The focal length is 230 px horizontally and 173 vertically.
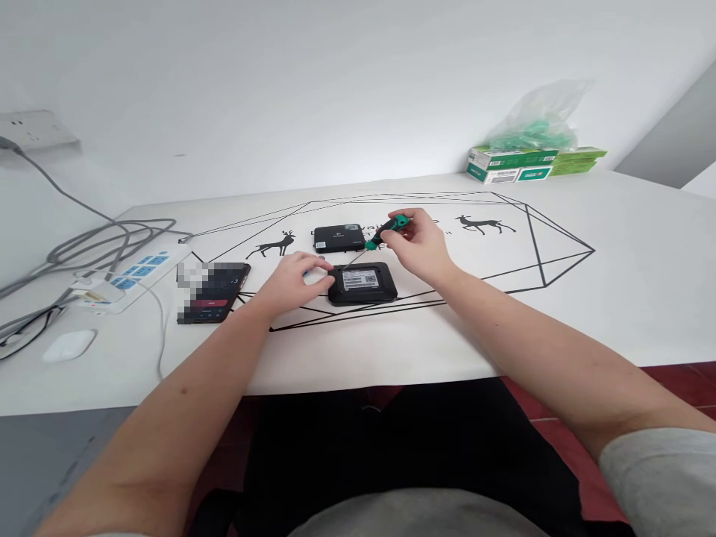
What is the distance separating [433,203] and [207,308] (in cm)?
62.4

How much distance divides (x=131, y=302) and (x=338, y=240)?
411mm

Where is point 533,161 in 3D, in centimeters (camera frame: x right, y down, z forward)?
(49.2, -40.2, 70.9)

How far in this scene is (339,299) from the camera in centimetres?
37.0

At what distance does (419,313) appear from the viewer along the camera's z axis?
360 millimetres

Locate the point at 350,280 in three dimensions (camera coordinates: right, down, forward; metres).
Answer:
(-0.015, 0.028, 0.393)

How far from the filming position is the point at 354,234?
51.2cm

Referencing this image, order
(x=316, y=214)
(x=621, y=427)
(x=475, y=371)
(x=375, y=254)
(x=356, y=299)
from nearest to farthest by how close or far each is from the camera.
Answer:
1. (x=621, y=427)
2. (x=475, y=371)
3. (x=356, y=299)
4. (x=375, y=254)
5. (x=316, y=214)

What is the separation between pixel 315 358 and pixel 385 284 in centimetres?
17.6

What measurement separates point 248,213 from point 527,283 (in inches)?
27.34

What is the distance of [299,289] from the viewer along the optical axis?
0.325 metres

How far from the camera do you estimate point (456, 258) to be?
461 mm

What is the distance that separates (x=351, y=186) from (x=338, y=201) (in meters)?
0.162

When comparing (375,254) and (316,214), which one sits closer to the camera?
(375,254)

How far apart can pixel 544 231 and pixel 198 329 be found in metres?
0.702

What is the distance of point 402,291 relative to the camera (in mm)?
390

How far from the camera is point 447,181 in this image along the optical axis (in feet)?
2.533

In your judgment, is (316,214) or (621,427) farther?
(316,214)

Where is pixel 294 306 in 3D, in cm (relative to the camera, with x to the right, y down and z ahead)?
(-9.0, 7.2, 32.6)

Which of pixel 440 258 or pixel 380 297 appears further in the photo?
pixel 380 297

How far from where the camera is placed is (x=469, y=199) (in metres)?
0.666

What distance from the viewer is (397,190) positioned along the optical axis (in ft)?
2.413

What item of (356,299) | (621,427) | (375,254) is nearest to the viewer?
(621,427)
